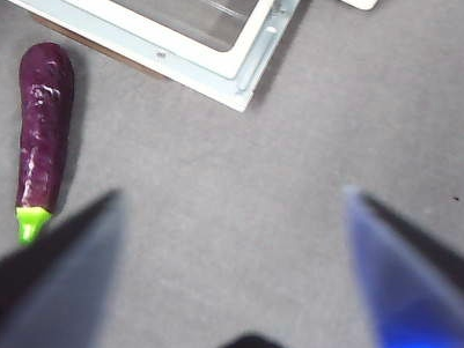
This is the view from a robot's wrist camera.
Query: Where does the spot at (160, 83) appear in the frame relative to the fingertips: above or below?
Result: Above
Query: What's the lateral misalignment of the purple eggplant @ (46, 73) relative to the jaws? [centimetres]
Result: Left 16.6 cm
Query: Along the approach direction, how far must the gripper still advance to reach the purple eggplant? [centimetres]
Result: 30.4 cm
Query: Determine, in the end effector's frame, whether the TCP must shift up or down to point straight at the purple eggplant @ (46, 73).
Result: Down
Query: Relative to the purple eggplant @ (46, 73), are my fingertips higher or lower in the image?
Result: Lower
